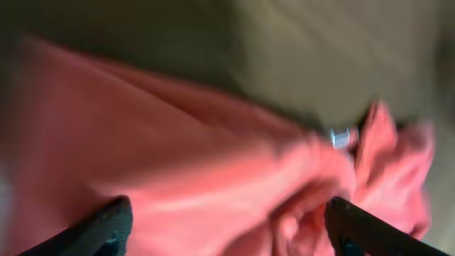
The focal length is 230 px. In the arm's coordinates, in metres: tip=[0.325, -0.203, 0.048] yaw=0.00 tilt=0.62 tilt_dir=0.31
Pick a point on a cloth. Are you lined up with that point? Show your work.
Cloth: at (229, 176)
Going straight down, the gripper lands at: (194, 180)
Gap right in the picture ≈ 0.022 m
Gap up in the picture ≈ -0.003 m
Picture right, in the arm's axes = (cos(yaw), sin(yaw)) = (cos(0.00), sin(0.00)) = (1.000, 0.000)
Picture up, in the arm's axes = (-sin(yaw), cos(yaw)) = (0.000, 1.000)
Move = gap right * picture right + gap up * picture up = 0.022 * (1.000, 0.000) + (-0.003) * (0.000, 1.000) = (0.022, -0.003) m
New position = tip + move = (0.325, -0.203) + (0.022, -0.003) = (0.347, -0.206) m
Length of the move = sqrt(0.022^2 + (-0.003)^2) = 0.022 m
Lined up (within 0.02 m)? 0.022 >= 0.02, so no
